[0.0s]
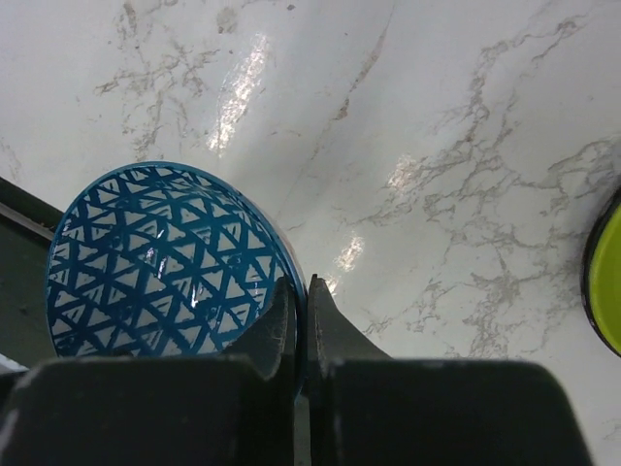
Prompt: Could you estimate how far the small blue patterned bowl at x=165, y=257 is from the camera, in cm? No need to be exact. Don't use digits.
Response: Eighteen centimetres.

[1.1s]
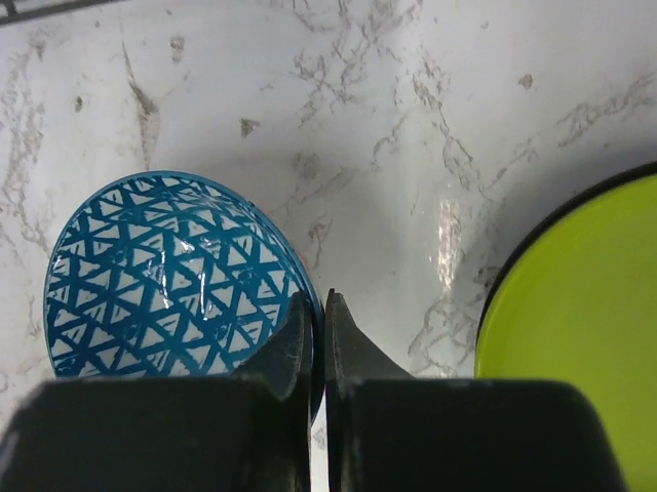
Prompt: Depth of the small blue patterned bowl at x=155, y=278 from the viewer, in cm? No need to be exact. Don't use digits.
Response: Eighteen centimetres.

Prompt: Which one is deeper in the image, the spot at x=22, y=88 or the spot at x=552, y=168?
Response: The spot at x=22, y=88.

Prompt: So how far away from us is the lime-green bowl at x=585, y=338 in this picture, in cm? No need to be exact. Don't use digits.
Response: Seventeen centimetres.

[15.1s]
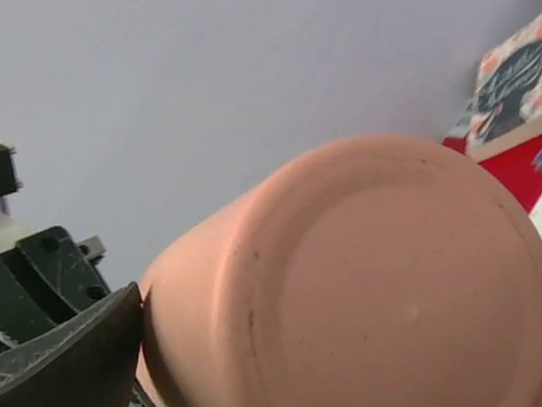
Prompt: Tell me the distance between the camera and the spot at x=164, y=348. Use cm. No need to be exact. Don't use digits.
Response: Twelve centimetres.

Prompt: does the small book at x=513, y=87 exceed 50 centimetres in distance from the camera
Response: Yes.

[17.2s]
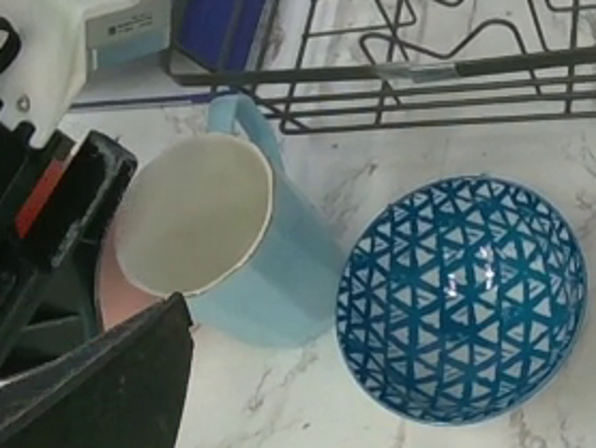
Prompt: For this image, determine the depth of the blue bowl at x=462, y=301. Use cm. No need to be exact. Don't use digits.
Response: Forty-two centimetres.

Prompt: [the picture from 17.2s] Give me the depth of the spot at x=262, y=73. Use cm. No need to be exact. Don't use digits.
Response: Forty-one centimetres.

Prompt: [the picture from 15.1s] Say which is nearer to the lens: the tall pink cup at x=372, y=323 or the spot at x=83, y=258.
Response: The tall pink cup at x=372, y=323.

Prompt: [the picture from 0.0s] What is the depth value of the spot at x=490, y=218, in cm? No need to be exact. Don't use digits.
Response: Twenty-three centimetres.

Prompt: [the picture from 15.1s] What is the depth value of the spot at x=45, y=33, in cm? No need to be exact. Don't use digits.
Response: Sixty-five centimetres.

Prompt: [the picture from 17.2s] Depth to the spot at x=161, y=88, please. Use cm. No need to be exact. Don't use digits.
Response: Sixty centimetres.

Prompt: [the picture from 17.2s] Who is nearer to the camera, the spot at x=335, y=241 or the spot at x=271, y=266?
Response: The spot at x=271, y=266.

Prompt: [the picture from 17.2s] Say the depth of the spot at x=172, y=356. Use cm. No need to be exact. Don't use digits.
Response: Fifteen centimetres.

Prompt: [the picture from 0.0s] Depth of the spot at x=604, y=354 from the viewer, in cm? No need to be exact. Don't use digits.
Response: Twenty-five centimetres.

